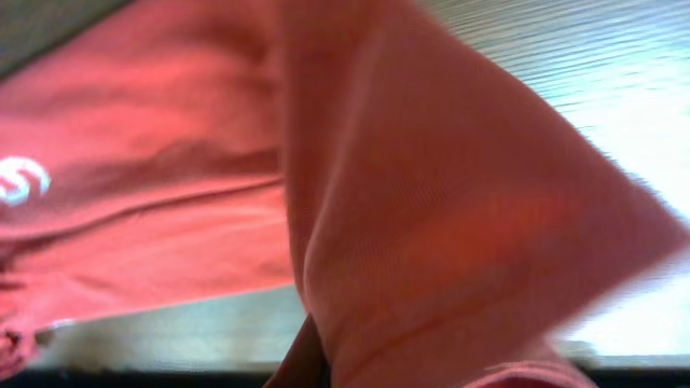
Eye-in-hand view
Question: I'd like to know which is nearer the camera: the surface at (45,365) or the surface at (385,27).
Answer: the surface at (385,27)

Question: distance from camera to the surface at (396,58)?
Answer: 14.8cm

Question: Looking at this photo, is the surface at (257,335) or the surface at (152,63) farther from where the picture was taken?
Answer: the surface at (257,335)

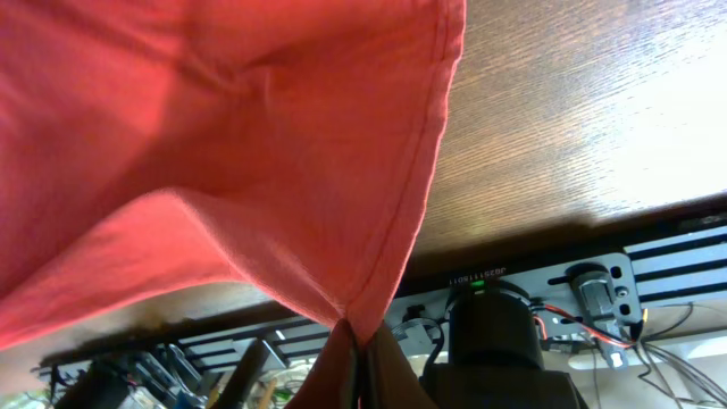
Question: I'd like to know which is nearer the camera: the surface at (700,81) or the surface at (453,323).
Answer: the surface at (700,81)

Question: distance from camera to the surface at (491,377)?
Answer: 19.9cm

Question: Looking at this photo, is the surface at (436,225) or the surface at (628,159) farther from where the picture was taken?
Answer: the surface at (436,225)

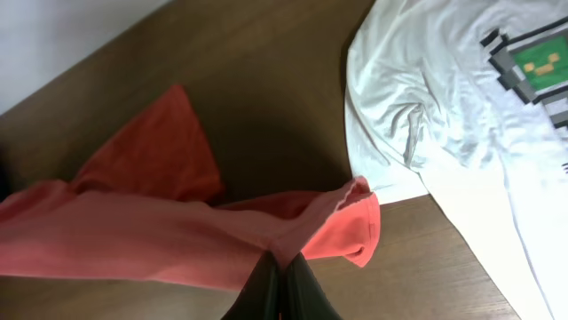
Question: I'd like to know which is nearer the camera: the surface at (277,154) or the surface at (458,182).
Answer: the surface at (458,182)

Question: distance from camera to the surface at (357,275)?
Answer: 41.5cm

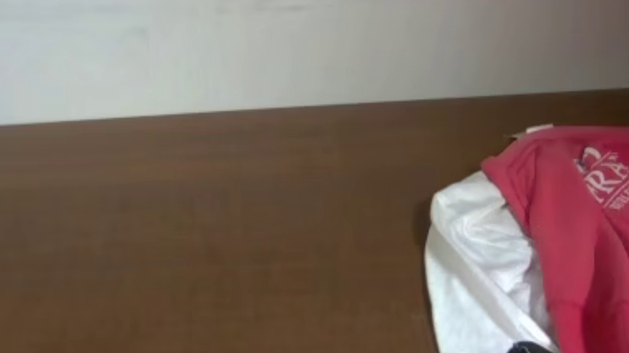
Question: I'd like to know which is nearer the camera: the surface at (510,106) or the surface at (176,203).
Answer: the surface at (176,203)

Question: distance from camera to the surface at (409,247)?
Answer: 41.0cm

